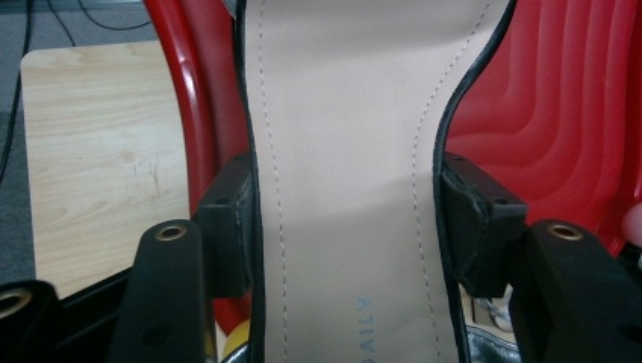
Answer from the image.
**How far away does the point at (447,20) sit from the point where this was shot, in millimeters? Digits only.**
83

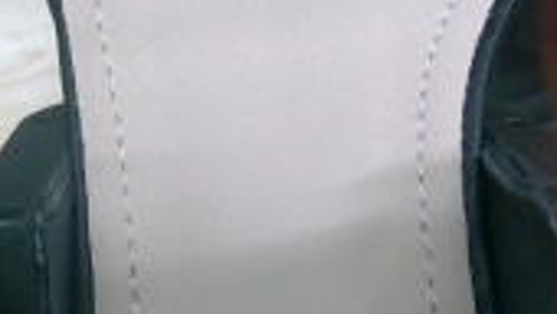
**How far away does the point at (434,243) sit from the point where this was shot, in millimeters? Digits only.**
93

